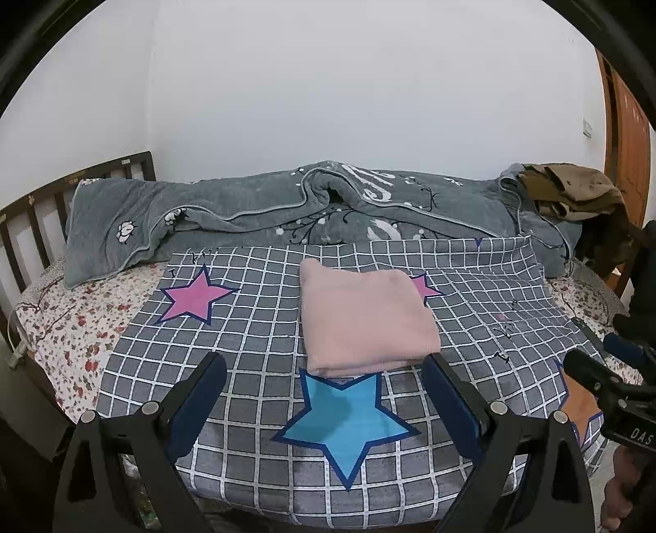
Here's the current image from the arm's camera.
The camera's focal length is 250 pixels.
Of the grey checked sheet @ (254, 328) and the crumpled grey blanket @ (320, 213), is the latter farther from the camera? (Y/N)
Y.
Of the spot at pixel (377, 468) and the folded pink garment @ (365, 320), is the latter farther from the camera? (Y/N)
Y.
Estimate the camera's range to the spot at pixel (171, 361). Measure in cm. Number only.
32.7
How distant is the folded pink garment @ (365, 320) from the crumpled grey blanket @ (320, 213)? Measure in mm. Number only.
376
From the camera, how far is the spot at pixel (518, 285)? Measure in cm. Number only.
50.7
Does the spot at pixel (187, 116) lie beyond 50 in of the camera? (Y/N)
N.
